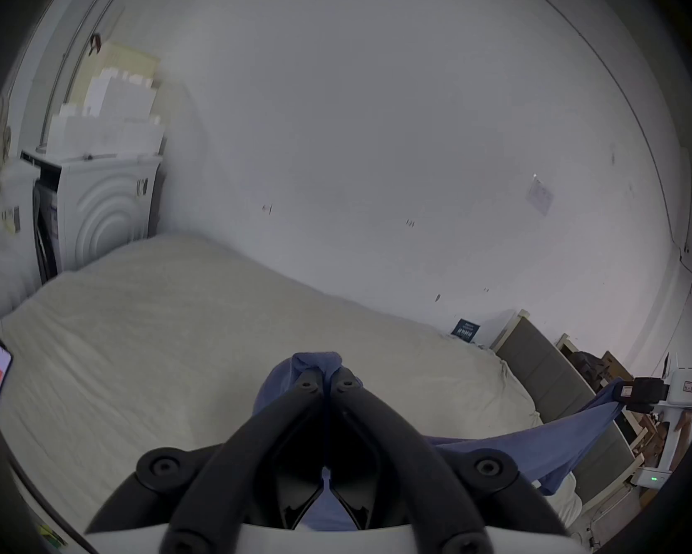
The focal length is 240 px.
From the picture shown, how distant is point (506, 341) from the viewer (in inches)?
48.16

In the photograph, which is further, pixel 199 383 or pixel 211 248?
pixel 211 248

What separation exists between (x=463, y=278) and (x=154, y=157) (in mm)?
1648

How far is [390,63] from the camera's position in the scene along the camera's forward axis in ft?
2.464

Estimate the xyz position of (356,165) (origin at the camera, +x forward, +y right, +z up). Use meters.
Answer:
(0.952, 0.053, 0.484)

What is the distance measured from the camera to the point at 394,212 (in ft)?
3.396

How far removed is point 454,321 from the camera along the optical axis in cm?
127.8

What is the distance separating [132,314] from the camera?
455 millimetres

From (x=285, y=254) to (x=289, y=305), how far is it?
0.312 m

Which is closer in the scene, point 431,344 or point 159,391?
point 159,391

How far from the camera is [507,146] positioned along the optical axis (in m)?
0.895

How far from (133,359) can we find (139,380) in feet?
0.201

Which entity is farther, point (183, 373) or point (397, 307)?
point (397, 307)

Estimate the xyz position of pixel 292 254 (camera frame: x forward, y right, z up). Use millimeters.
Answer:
(1103, -257, 105)

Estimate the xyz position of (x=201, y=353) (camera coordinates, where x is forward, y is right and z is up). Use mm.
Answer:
(505, -361, -199)

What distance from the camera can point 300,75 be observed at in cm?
77.2

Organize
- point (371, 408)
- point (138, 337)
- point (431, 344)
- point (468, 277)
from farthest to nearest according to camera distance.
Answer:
point (468, 277), point (431, 344), point (138, 337), point (371, 408)

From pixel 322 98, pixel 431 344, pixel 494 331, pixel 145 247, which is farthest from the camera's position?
pixel 494 331

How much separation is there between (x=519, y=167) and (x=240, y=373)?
148.4 cm

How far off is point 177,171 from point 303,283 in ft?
2.924

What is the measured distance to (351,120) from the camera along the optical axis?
87.0 centimetres

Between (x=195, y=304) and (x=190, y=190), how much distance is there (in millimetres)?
692

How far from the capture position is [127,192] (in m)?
0.645
